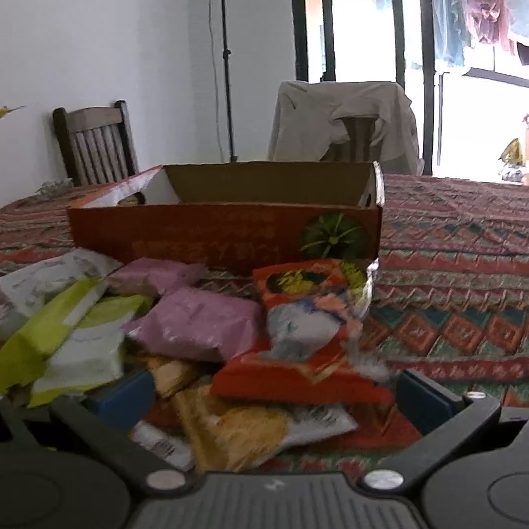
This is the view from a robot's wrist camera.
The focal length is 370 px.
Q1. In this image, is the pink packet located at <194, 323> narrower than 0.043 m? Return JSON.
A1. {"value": false}

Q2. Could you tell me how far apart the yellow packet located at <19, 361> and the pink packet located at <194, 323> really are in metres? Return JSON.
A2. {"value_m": 0.111}

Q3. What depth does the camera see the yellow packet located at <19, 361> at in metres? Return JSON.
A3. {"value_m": 0.166}

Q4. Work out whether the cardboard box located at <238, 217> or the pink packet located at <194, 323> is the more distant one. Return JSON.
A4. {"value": "cardboard box"}

